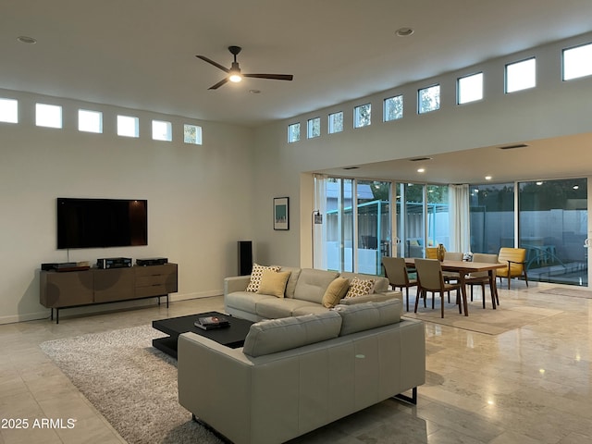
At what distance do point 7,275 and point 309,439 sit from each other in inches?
228

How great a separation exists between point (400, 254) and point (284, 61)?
6.38 metres

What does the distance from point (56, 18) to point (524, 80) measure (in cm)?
519

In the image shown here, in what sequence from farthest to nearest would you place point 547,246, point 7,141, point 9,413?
point 547,246, point 7,141, point 9,413

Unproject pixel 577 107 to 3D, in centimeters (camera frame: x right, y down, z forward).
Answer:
(311, -126, 467)

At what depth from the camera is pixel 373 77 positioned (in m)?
5.95

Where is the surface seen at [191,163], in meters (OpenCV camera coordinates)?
(-2.05, -1.16, 8.36)

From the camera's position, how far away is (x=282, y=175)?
28.1 ft

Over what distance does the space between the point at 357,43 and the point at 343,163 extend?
9.08 feet

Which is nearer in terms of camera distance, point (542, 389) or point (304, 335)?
point (304, 335)

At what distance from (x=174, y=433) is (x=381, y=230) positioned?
25.1ft

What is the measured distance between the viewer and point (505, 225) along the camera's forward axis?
1043 cm

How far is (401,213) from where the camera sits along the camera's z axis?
34.4 feet

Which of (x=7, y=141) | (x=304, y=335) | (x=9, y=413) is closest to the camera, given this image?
(x=304, y=335)

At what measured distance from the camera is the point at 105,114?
7.33 meters

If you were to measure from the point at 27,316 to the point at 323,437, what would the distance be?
574 cm

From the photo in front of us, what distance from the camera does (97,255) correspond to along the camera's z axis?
721 centimetres

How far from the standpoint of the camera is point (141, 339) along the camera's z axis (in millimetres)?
5500

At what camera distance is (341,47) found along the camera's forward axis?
488cm

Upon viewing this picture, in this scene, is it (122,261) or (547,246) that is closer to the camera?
(122,261)

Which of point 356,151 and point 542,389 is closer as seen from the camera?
point 542,389

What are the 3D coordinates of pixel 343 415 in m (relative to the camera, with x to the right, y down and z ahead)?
(0.33, 1.33, 2.91)

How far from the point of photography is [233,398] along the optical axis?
8.45 ft
